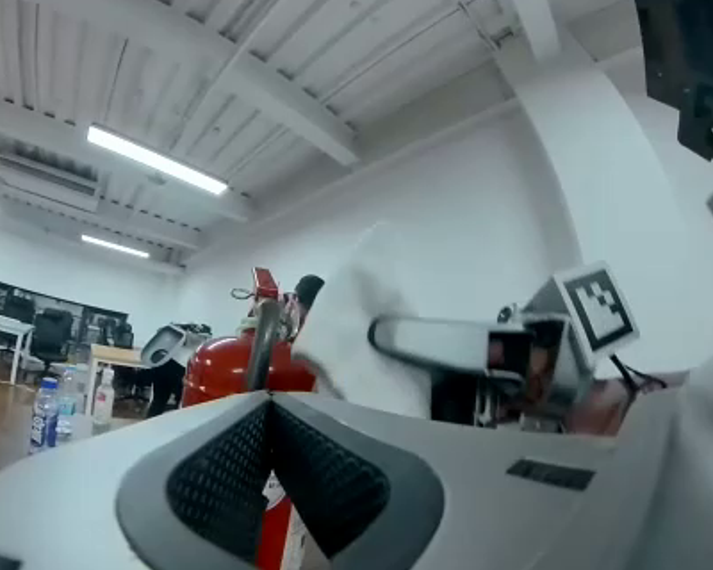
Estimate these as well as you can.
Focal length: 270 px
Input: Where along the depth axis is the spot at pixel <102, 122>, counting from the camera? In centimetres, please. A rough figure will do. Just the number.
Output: 156
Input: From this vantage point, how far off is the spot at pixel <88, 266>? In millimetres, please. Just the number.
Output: 3322
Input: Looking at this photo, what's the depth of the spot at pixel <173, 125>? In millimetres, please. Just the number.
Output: 1858
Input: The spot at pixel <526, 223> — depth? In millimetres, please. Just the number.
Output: 1651
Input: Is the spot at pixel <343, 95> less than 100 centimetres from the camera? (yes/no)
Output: No
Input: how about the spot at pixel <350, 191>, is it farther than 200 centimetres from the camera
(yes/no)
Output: Yes
